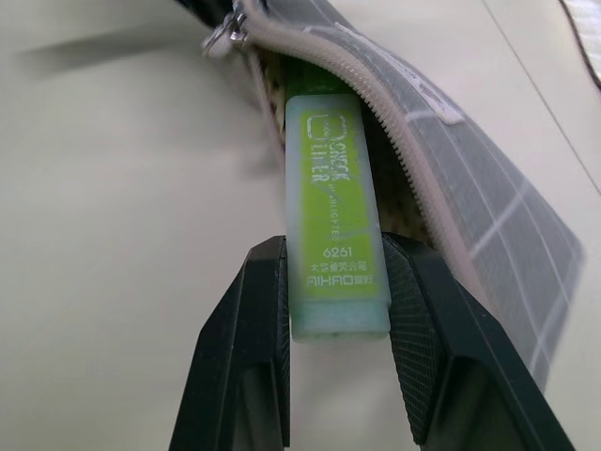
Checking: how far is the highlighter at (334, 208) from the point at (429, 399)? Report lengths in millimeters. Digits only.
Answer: 48
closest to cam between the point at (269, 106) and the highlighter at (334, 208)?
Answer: highlighter at (334, 208)
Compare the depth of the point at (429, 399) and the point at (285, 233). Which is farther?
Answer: point at (285, 233)
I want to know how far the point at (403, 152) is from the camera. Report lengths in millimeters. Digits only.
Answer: 101
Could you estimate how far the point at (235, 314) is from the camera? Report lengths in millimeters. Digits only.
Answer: 66
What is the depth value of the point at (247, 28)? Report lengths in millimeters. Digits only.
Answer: 119
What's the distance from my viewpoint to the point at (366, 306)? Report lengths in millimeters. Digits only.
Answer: 81
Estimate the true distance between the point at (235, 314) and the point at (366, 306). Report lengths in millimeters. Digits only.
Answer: 30
